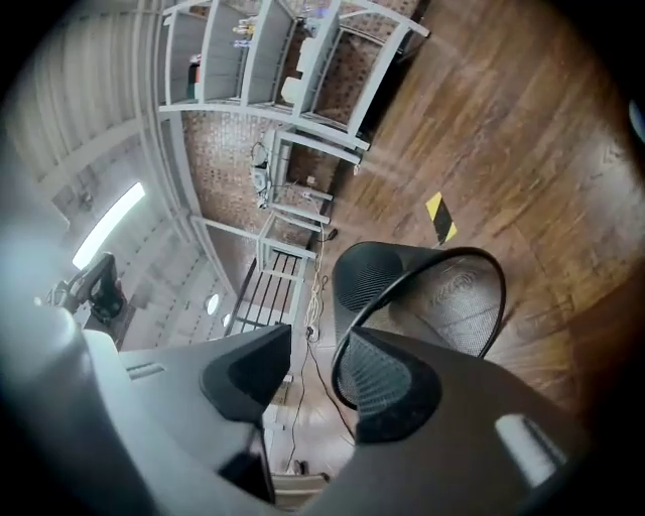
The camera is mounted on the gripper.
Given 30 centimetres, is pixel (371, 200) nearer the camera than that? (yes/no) no
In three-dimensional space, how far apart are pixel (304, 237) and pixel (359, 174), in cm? ~159.9 centimetres
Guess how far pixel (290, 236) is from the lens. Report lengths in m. ~2.495 metres
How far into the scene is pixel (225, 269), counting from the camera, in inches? ~149.7 inches
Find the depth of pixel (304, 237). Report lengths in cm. ~246.2 centimetres
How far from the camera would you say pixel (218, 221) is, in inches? ~95.2 inches
